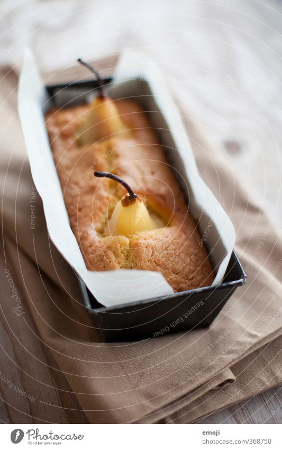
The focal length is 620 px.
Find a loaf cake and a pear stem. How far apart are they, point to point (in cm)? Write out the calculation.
Loaf cake: pixel (106, 193), depth ≈ 44.8 cm
Pear stem: pixel (119, 181), depth ≈ 39.5 cm
Gap across the image ≈ 1.3 cm
Depth gap = 44.8 − 39.5 = 5.3 cm
Total distance = √(gap across the image² + depth gap²) = √(1.3² + 5.3²) = 5.5 cm
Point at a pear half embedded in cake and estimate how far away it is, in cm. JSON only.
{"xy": [100, 116], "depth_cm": 48.0}
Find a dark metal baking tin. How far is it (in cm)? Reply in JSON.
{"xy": [156, 307], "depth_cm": 38.6}
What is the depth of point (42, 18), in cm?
62.4
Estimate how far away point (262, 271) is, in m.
0.447
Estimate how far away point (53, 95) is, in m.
0.510
